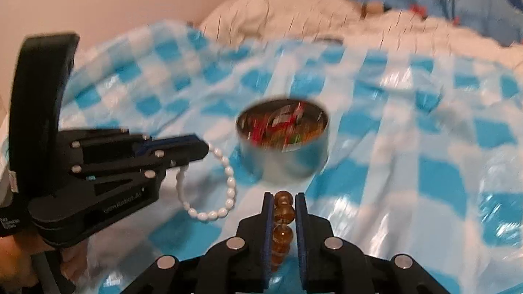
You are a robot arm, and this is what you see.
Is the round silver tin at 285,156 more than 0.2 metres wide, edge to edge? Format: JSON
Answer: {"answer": false}
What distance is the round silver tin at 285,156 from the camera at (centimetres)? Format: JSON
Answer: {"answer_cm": 20.1}
